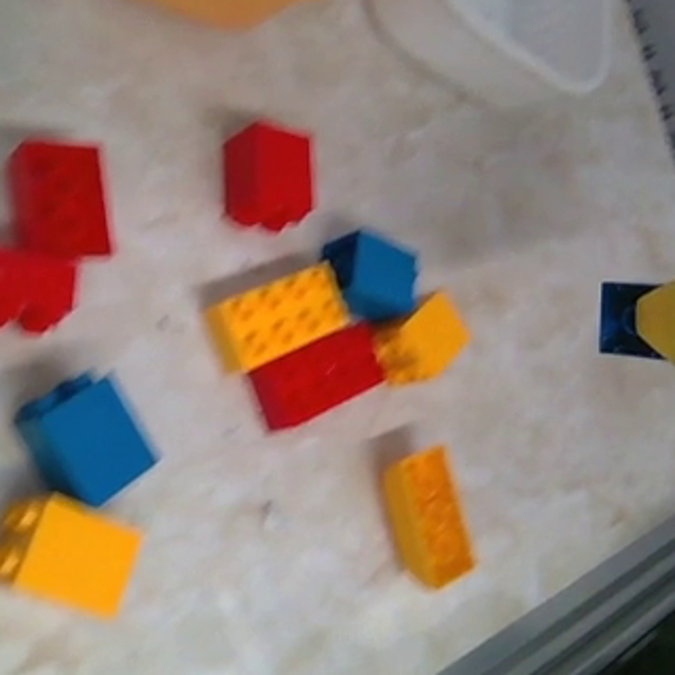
If the camera swivels sideways, in which direction, right or left, does the loose legos get centred before it is lost?
=> Left.
If someone blew on the loose legos from the side facing the middle of the photo, which way would it drift in the image, right or left?
=> Left.
